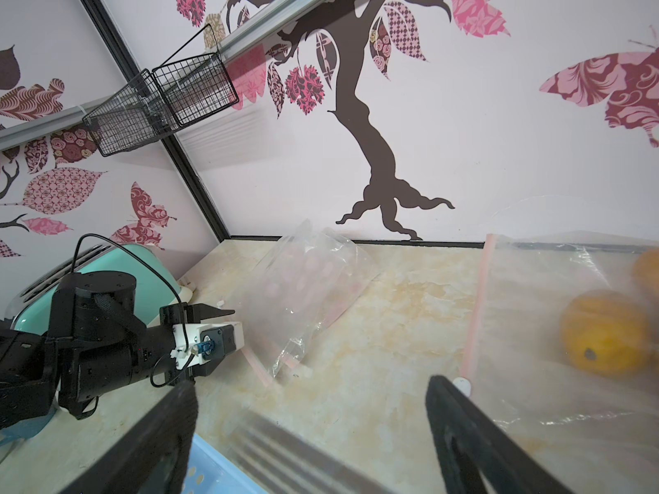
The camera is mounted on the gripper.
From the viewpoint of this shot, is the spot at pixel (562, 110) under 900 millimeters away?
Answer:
Yes
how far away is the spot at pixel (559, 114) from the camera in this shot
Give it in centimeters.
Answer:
About 37.5 centimeters from the camera.
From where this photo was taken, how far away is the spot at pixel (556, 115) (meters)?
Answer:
I'd estimate 0.377 meters.
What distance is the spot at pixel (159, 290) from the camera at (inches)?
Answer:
22.4 inches.
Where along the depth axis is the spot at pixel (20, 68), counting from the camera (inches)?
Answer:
20.6 inches from the camera.
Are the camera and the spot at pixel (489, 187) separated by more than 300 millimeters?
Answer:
Yes
